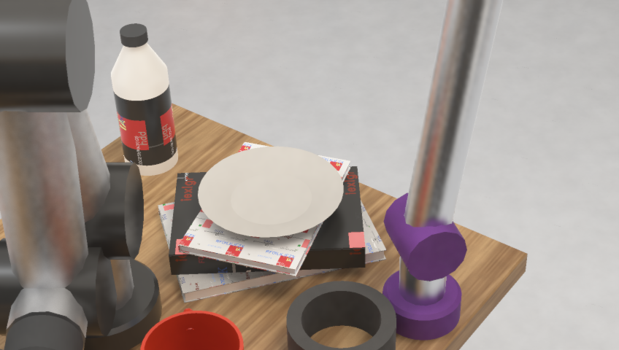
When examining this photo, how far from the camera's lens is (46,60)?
81.0 centimetres

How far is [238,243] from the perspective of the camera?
1149 mm

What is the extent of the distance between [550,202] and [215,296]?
1.28m

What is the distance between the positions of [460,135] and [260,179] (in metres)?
0.31

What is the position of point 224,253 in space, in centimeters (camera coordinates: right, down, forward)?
(-8.6, 7.9, 113.8)

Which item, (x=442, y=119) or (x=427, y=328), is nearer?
(x=442, y=119)

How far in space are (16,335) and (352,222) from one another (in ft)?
1.26

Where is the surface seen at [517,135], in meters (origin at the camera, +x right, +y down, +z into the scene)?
(0.460, -0.088, 2.482)

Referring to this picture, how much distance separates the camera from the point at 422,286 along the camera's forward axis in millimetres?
1079

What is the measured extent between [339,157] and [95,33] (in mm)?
823

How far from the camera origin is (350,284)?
110.2cm

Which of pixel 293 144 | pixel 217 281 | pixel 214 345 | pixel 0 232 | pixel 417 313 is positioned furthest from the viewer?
pixel 293 144

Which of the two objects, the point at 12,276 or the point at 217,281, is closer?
the point at 12,276

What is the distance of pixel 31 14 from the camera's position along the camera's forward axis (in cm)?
81.7

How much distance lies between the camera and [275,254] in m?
1.13

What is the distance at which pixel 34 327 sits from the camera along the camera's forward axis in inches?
37.76

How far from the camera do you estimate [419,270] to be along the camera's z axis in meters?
1.05
